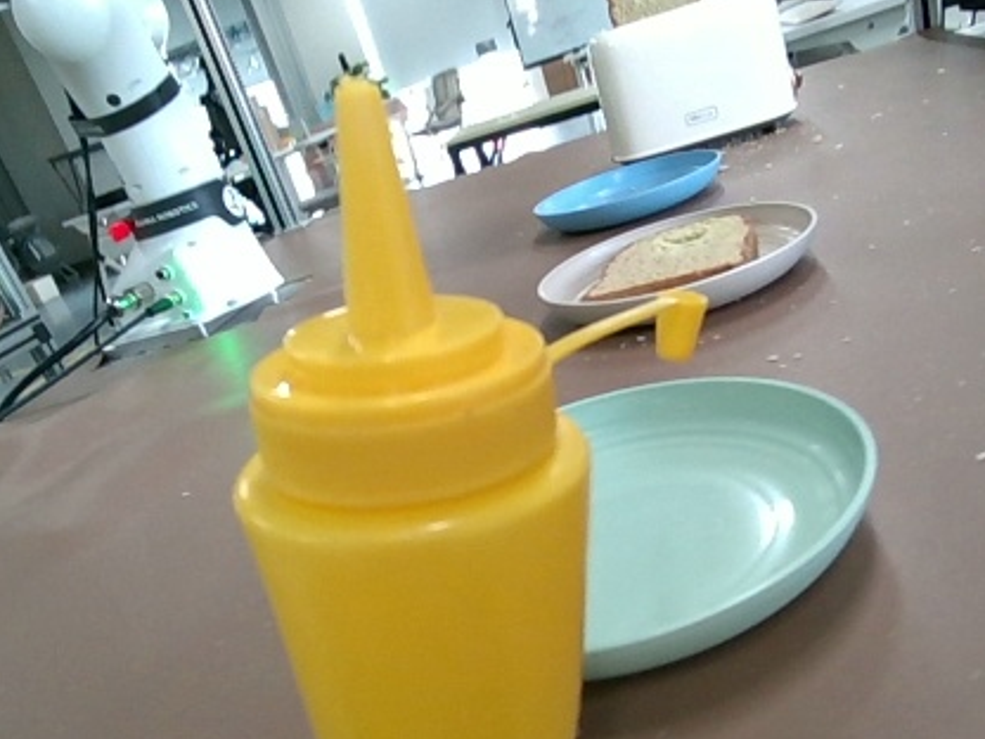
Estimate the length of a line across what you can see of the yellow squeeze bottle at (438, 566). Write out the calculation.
Physical size ≈ 3.8 cm
Endpoints: (259, 562), (583, 571)
Size in pixels = sqrt((583 - 259)^2 + (571 - 562)^2) = 324 px
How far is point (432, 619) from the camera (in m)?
0.101
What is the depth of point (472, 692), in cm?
10.8
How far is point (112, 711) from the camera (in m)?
0.373
